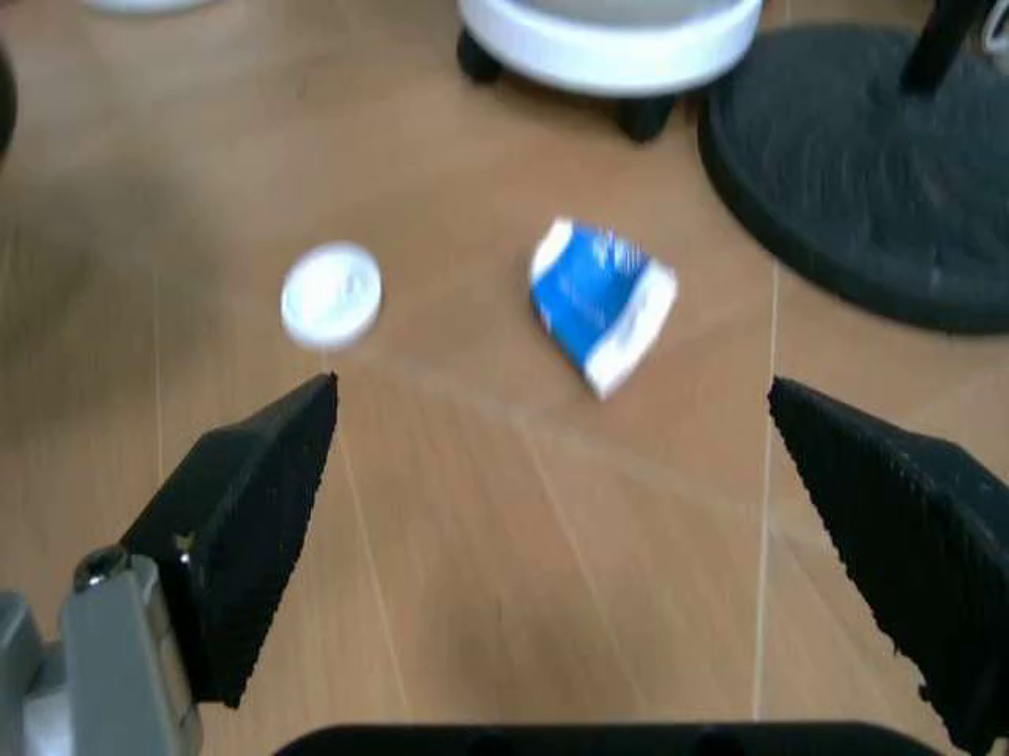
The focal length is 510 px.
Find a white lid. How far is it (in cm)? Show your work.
Position in the image: (333, 296)
Endpoints: (281, 294), (382, 294)
Span in pixels = 382 - 281 = 101 px
True span ~ 9.5 cm
Depth = focal length * true span / span in pixels = 510 * 9.5 / 101 = 48.0 cm
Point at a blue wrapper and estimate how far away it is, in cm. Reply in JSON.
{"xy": [603, 304], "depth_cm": 45.0}
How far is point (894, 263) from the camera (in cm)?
46.7
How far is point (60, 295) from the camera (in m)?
0.503
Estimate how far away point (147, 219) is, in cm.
55.8
